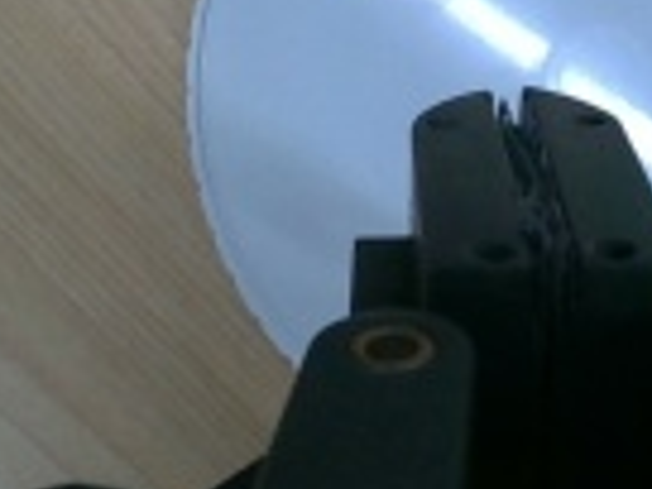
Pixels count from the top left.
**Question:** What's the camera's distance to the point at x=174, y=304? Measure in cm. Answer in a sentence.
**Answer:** From the lens, the point at x=174, y=304 is about 23.1 cm away.

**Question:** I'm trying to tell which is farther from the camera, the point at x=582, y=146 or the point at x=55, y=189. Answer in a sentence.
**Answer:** Of the point at x=582, y=146 and the point at x=55, y=189, the one sitting further away is the point at x=55, y=189.

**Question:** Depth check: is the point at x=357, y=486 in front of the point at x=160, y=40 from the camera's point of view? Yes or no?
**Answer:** yes

